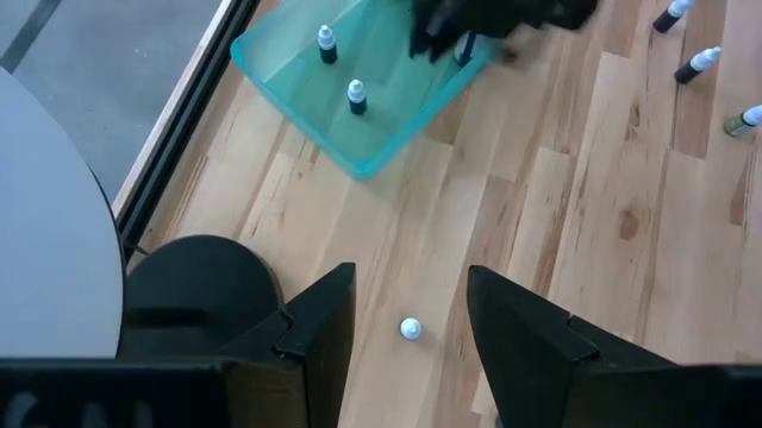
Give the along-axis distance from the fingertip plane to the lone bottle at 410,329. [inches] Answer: Something like 7.5 in.
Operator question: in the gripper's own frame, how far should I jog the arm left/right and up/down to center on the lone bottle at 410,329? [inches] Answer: Move the gripper 0.5 in to the right and 6.1 in down.
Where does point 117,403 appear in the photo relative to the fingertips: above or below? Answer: Point 117,403 appears below the fingertips in the photo.
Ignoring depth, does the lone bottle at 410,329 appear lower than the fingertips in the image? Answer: Yes.
